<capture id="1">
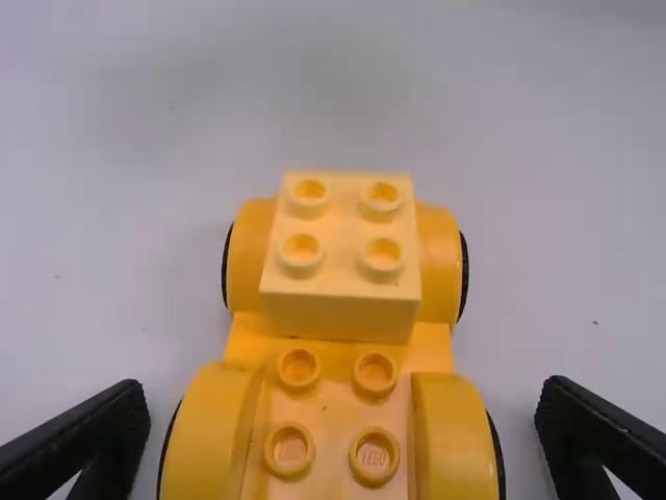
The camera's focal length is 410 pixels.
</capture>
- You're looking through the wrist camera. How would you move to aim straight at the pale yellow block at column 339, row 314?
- 0.1 cm to the left; 2.4 cm up
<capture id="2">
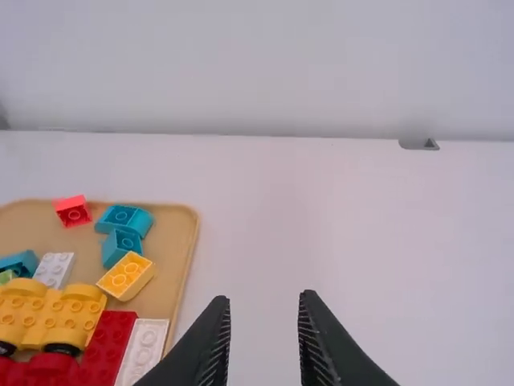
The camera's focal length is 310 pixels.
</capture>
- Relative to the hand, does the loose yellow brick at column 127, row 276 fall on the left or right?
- left
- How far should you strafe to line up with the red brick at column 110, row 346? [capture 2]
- 13.3 cm to the left
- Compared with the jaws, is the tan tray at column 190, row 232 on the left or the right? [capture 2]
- left
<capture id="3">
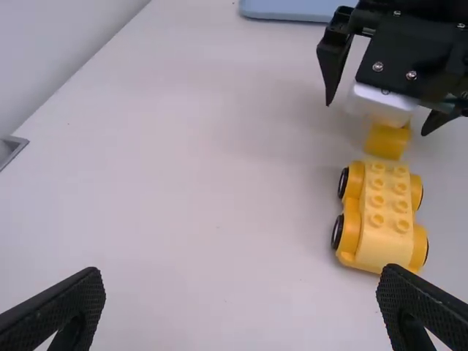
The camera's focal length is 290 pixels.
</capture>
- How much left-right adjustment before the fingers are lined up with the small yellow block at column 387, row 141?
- 13.8 cm to the right
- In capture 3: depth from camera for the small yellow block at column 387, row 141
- ~26.7 cm
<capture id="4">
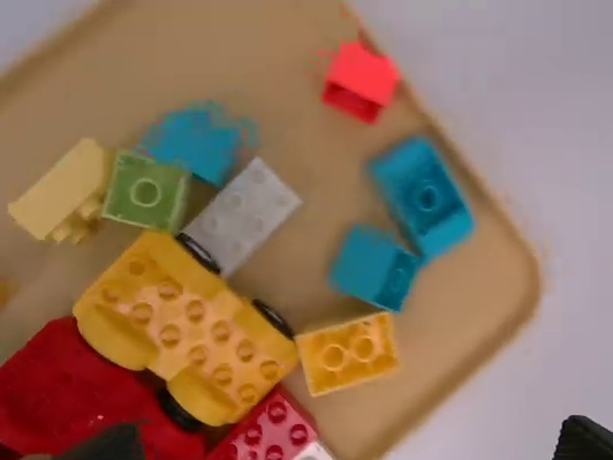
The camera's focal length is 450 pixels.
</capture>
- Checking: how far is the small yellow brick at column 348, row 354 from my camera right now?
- ~23.0 cm
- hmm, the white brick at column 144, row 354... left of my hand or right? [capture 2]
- left
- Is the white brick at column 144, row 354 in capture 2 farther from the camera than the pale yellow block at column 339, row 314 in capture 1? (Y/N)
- Y
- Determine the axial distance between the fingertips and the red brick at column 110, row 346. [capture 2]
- ~11.4 cm
